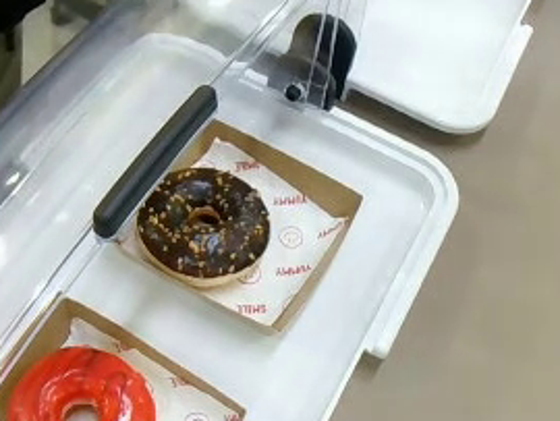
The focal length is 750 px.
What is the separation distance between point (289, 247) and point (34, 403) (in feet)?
0.697

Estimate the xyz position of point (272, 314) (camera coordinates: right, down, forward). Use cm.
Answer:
(-0.6, 7.0, 51.0)

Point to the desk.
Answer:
[554,289]

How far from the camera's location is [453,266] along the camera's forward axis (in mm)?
561

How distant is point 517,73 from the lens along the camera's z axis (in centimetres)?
69.6

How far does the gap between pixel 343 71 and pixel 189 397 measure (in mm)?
274

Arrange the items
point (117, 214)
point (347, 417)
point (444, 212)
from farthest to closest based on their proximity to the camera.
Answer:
1. point (444, 212)
2. point (347, 417)
3. point (117, 214)

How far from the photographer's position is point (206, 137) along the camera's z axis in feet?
1.859

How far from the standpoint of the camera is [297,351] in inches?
19.57

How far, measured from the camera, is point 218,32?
16.68 inches

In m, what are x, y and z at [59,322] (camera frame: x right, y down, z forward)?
(-0.142, 0.069, 0.465)

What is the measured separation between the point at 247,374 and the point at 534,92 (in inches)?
15.71

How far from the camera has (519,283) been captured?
56.0cm

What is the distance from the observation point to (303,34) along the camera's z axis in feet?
1.808

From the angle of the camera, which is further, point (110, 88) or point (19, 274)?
point (110, 88)

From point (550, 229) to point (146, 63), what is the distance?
0.358m

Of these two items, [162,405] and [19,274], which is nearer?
[19,274]

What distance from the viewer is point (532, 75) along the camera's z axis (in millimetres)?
700
